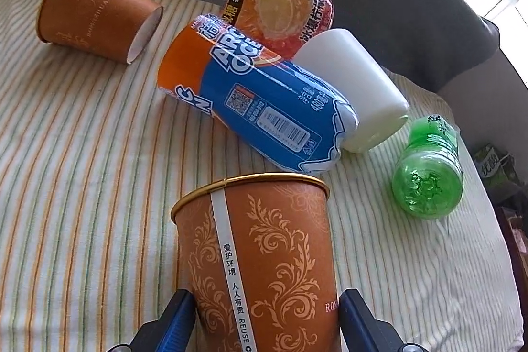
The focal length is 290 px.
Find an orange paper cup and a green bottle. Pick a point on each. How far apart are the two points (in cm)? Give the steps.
Orange paper cup: at (255, 236), depth ≈ 9.7 cm
Green bottle: at (428, 180), depth ≈ 21.7 cm
Gap across the image ≈ 14.3 cm
Depth gap = 21.7 - 9.7 = 12.0 cm
Straight-line distance = √(gap across the image² + depth gap²) = √(14.3² + 12.0²) = 18.7 cm
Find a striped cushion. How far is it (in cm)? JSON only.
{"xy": [40, 167], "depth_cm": 13.0}
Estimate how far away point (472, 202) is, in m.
0.34
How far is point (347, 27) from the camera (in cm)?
36.1
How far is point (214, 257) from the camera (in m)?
0.10
